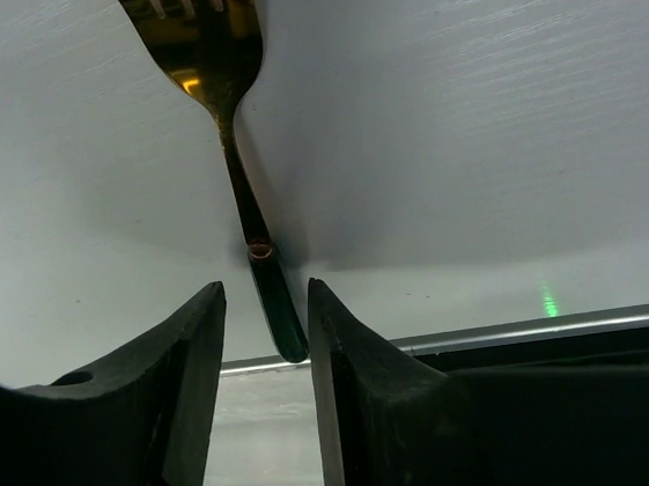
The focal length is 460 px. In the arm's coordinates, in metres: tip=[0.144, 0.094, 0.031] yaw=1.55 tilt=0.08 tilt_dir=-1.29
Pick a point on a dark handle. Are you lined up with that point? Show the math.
Dark handle: at (278, 308)
Where the gripper would land: (267, 274)
Error right in the picture: about 0.003 m
Error up in the picture: about -0.018 m
Picture right, in the arm's axes = (cos(yaw), sin(yaw)) = (cos(1.55), sin(1.55)) = (0.021, 1.000)
Picture up, in the arm's axes = (-sin(yaw), cos(yaw)) = (-1.000, 0.021)
Move = error right * picture right + error up * picture up = 0.003 * (0.021, 1.000) + (-0.018) * (-1.000, 0.021) = (0.018, 0.003) m
Goal = tip + move = (0.144, 0.094) + (0.018, 0.003) = (0.162, 0.097) m
Length of the move = sqrt(0.018^2 + 0.003^2) = 0.018 m
Lined up (within 0.02 m)? 0.018 < 0.02, so yes
